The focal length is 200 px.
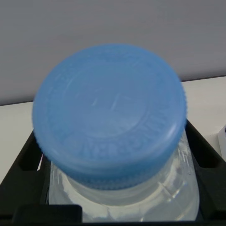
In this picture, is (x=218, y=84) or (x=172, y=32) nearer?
(x=172, y=32)

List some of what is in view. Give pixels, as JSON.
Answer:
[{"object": "soda water", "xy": [109, 116]}]

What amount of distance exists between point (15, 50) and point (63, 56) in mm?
55

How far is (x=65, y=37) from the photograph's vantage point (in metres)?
0.22

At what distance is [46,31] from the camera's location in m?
0.21

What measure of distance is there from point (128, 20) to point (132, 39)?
0.079 feet

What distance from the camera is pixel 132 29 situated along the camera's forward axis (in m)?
0.22

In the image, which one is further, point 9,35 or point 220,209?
point 9,35

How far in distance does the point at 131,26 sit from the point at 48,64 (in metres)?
0.11

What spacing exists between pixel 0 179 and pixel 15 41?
15.6cm

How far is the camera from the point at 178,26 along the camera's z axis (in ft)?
0.74

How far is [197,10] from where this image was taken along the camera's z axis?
0.21 m

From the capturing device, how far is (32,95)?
0.932 feet

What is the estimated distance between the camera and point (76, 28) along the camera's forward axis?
0.696ft

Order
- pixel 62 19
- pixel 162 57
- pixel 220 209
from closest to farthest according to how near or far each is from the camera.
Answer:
pixel 220 209 → pixel 62 19 → pixel 162 57

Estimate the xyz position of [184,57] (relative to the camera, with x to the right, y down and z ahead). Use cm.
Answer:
(8.8, -6.8, 25.9)

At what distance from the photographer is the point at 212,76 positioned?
288 millimetres

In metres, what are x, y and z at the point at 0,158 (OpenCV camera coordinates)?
(-0.136, 0.055, 0.233)
